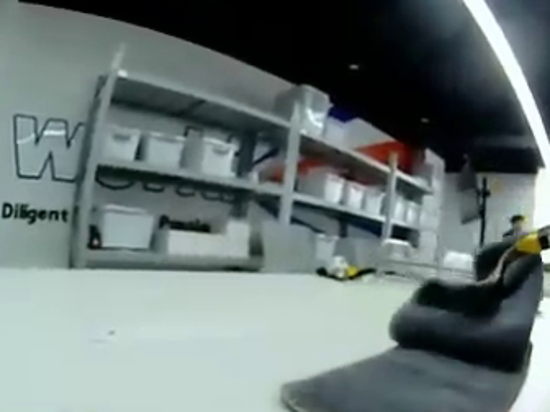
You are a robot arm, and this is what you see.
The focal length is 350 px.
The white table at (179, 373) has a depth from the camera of 0.29 meters.
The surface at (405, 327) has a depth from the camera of 0.43 meters.
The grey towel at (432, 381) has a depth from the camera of 0.29 meters.
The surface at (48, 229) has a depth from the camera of 2.14 meters.
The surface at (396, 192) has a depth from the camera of 4.82 meters.
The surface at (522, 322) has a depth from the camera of 0.33 meters.
